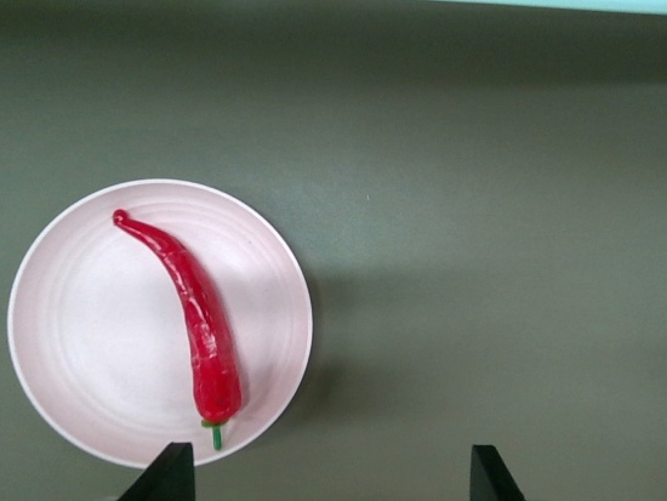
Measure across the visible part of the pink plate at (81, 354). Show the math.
True size ≈ 19.7 cm
Opposite edges: (7, 323), (312, 323)
Size in the image = 312 - 7 = 305 px
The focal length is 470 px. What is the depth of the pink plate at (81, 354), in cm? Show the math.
Distance from the camera = focal length * true size / size in the image = 470 * 19.7 / 305 = 30.4 cm
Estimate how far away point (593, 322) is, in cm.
37.7
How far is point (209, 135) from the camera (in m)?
0.34
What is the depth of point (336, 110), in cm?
34.6
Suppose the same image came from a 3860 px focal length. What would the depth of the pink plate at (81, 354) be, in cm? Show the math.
Distance from the camera = focal length * true size / size in the image = 3860 * 19.7 / 305 = 249.3 cm
